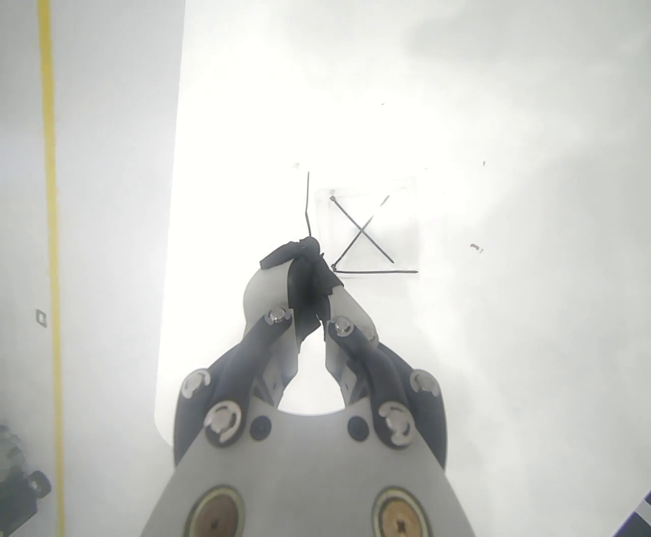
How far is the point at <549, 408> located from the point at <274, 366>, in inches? 11.9 inches
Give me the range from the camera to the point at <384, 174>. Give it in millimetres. 240 millimetres
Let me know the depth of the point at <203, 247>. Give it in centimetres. 32.9 centimetres
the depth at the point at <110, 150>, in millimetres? 1257 millimetres
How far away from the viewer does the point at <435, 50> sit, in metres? 0.209 metres
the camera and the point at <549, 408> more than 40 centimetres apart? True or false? false
